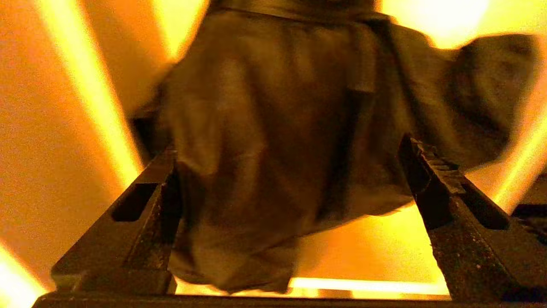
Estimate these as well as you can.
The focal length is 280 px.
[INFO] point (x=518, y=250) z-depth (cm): 6.8
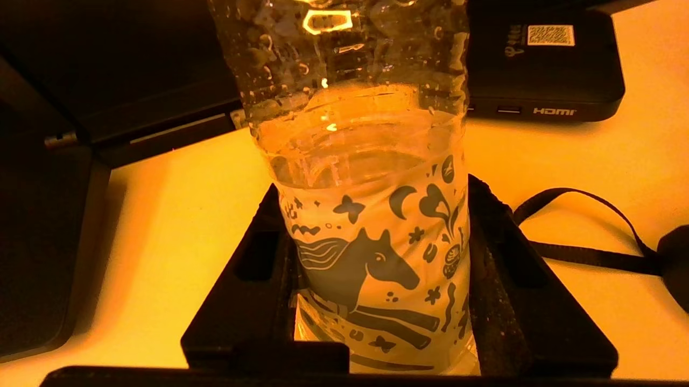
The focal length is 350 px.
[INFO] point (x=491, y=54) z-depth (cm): 23.0
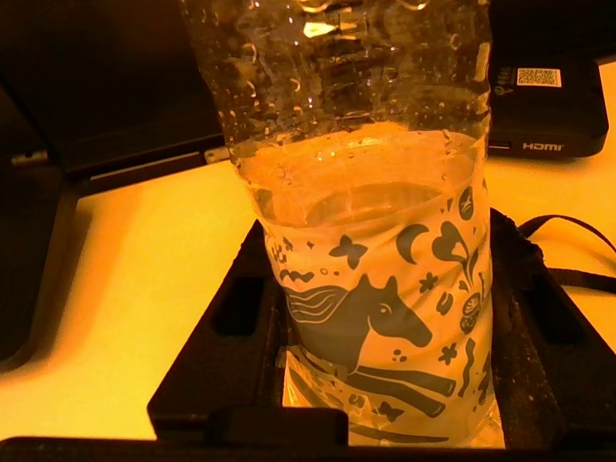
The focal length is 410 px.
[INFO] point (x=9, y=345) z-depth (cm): 19.3
